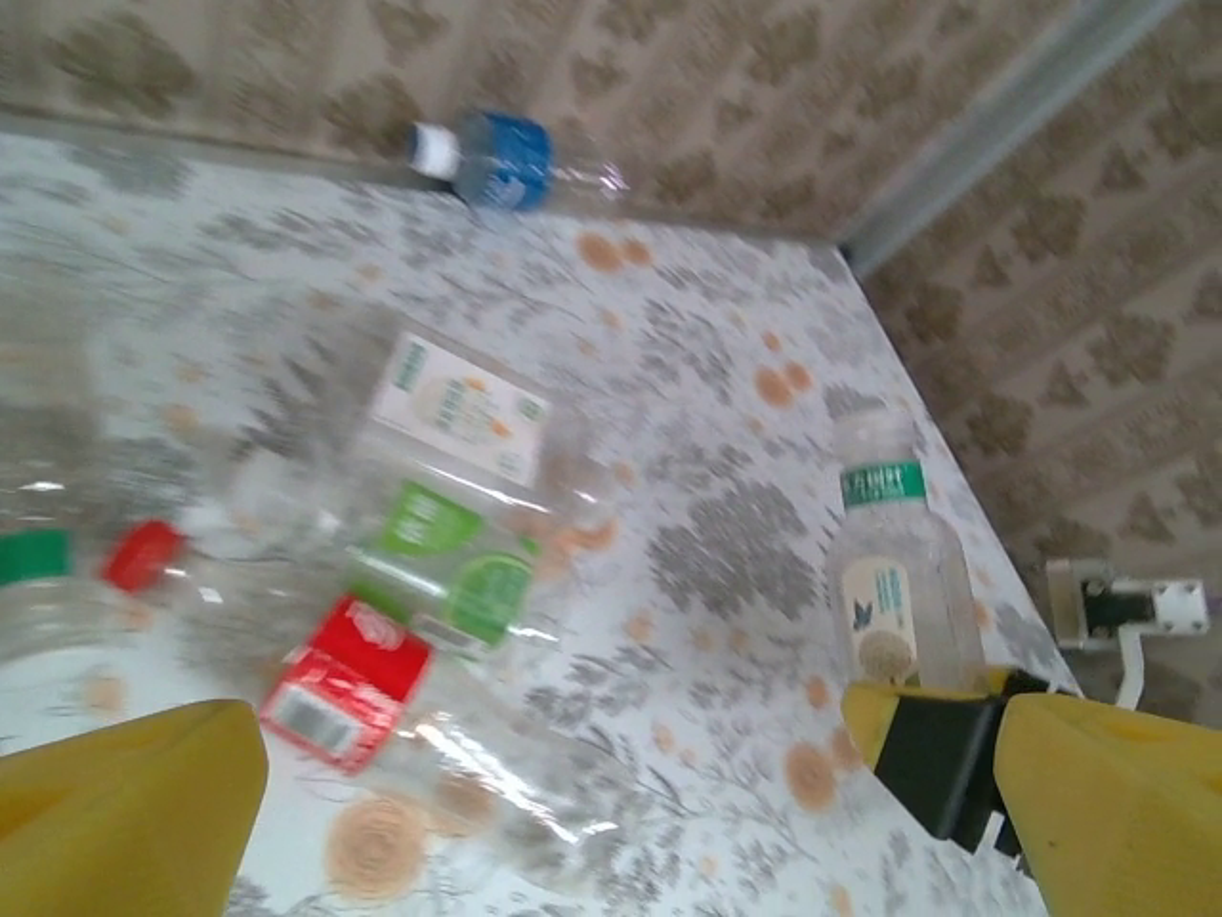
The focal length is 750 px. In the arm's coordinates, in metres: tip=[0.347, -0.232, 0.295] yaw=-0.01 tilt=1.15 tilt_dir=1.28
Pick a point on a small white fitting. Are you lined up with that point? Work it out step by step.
Small white fitting: pixel (1127, 608)
Spot straight below the gripper: (267, 903)
Offset right in the picture: about 0.255 m
Offset up in the picture: about 0.091 m
Picture right, in the arm's axes = (cos(yaw), sin(yaw)) = (cos(-0.01), sin(-0.01)) = (1.000, -0.010)
Picture up, in the arm's axes = (-sin(yaw), cos(yaw)) = (0.010, 1.000)
Move = offset right * picture right + offset up * picture up = 0.255 * (1.000, -0.010) + 0.091 * (0.010, 1.000) = (0.256, 0.088) m
New position = tip + move = (0.347, -0.232) + (0.256, 0.088) = (0.603, -0.144) m
Length of the move = sqrt(0.256^2 + 0.088^2) = 0.271 m
Lined up (within 0.02 m)? 0.271 >= 0.02, so no
